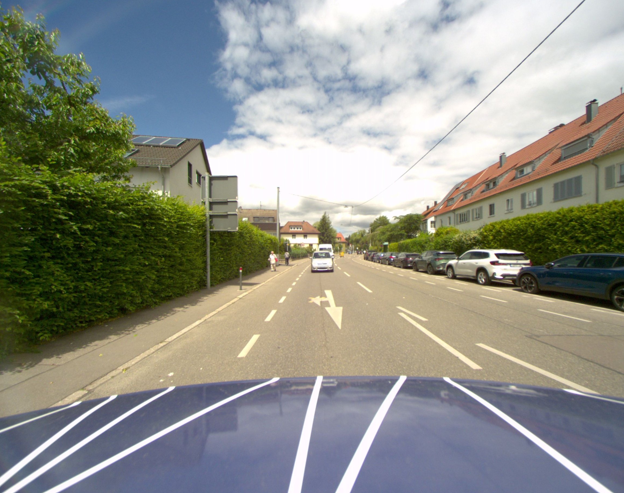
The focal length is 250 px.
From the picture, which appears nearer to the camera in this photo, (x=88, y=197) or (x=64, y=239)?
(x=64, y=239)

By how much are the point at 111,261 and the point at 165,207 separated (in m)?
2.03

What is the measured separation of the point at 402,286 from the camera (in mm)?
10957

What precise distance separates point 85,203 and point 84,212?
20 centimetres

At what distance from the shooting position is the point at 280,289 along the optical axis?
1123 centimetres

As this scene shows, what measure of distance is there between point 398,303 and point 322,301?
2.43m

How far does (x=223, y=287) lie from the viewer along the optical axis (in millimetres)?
11434

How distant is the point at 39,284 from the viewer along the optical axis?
3966 millimetres

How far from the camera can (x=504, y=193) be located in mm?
25900

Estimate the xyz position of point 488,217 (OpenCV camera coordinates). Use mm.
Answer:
(21012, -3381, 28654)

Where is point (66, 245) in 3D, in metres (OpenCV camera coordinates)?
(-4.24, -0.01, 4.43)

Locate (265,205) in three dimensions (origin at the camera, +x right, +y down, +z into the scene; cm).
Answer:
(-984, -865, 5373)

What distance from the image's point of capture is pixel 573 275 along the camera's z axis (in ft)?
23.1

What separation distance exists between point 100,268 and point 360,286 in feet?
30.1

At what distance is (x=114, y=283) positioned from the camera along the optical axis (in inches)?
214

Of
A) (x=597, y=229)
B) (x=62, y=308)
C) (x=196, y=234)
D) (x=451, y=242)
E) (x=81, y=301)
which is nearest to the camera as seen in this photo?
(x=62, y=308)

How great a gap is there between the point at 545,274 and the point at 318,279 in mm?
9939

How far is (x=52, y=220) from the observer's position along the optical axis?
155 inches

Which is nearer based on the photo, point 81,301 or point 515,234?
point 81,301

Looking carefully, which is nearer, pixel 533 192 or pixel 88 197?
pixel 88 197

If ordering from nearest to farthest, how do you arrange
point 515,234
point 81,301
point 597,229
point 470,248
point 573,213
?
point 81,301
point 597,229
point 573,213
point 515,234
point 470,248

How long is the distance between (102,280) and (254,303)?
13.9 ft

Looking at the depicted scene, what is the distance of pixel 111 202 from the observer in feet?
16.9
